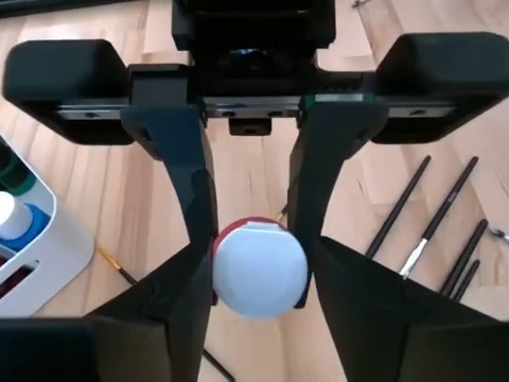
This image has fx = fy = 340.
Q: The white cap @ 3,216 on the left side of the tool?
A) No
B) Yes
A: B) Yes
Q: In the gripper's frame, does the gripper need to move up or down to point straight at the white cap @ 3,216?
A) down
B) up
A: A) down
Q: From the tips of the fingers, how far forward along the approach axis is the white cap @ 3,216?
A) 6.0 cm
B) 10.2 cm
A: B) 10.2 cm
